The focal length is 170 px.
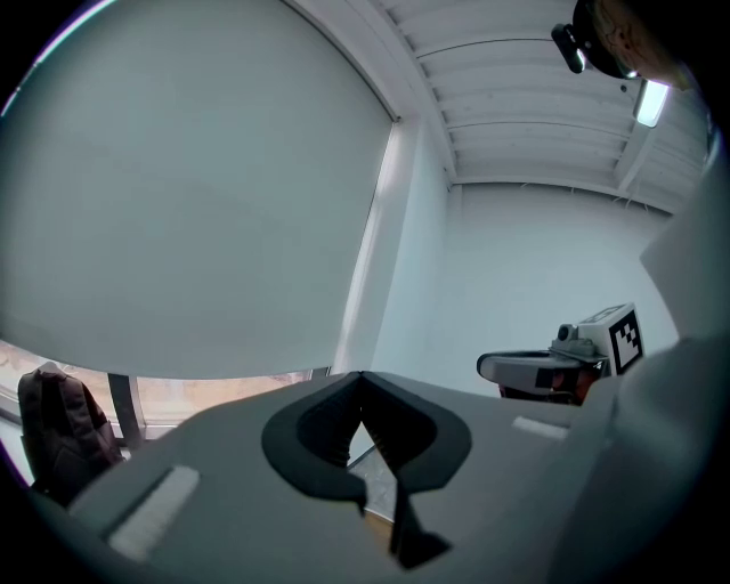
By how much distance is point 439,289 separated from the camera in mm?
1606

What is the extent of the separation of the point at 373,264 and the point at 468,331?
44.74 inches

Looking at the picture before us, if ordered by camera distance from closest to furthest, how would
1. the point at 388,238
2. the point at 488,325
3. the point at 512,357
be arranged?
the point at 512,357 < the point at 388,238 < the point at 488,325

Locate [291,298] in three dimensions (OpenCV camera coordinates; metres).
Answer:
(-0.274, 0.025, 0.623)

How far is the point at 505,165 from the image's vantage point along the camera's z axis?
1317 millimetres

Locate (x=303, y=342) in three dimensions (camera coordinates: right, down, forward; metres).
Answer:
(-0.253, 0.216, 0.690)

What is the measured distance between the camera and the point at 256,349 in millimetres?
523

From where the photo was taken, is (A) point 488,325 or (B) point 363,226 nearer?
(B) point 363,226

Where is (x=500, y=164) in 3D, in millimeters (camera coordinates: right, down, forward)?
(1509, -1408, 1344)

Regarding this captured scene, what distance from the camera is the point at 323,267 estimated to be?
0.73 meters

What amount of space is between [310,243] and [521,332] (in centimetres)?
172.1

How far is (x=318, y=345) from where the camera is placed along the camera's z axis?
2.496 feet

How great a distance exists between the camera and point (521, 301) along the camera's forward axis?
118.8cm

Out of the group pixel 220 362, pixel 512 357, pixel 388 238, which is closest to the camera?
pixel 512 357

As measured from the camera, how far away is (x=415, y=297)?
109.6 centimetres

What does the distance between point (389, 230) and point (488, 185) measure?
166.6 cm

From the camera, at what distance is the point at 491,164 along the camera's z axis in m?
1.41

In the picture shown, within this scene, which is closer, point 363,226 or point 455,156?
point 363,226

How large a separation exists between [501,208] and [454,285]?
99.3cm

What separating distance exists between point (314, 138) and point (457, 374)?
1917 millimetres

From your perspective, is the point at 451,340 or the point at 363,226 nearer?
the point at 363,226

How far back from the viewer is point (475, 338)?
1.35 metres

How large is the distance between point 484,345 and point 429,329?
519 mm
